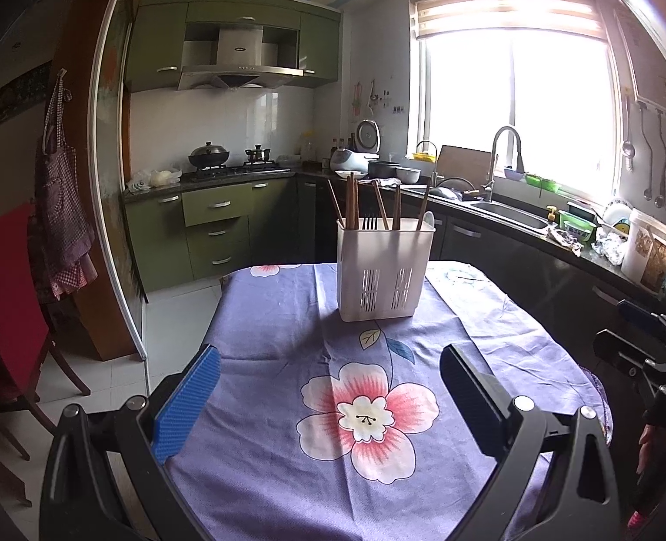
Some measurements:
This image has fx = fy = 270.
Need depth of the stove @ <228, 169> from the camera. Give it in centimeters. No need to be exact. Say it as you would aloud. One hundred eighty-three centimetres.
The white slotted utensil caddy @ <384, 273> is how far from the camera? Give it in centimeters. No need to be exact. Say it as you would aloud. Forty centimetres.
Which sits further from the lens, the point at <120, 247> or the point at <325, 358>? The point at <120, 247>.
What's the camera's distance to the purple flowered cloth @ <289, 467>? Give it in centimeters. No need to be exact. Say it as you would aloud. Twenty-one centimetres.
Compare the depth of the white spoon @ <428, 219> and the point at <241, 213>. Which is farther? The point at <241, 213>.
